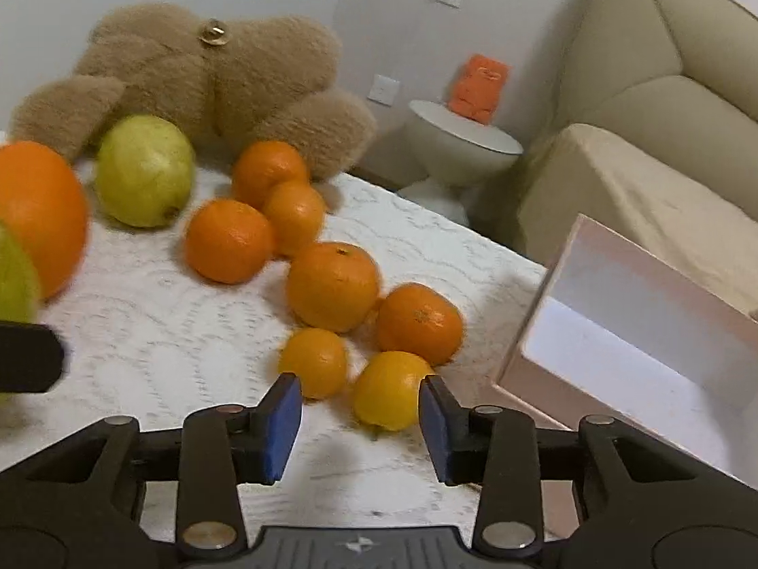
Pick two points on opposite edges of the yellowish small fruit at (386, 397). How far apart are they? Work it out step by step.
Actual size ≈ 3.4 cm
Endpoints: (375, 429), (402, 352)
Size in pixels = √((402 - 375)² + (429 - 352)²) = 82 px
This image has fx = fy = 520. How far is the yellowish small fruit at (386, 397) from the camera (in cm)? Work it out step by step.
Depth = focal length × actual size / size in pixels = 520 × 3.4 / 82 = 21.6 cm
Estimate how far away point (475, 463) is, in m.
0.093
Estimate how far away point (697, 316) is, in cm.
31.5
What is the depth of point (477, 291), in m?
0.343
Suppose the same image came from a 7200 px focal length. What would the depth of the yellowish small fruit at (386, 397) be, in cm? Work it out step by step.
Depth = focal length × actual size / size in pixels = 7200 × 3.4 / 82 = 298.5 cm
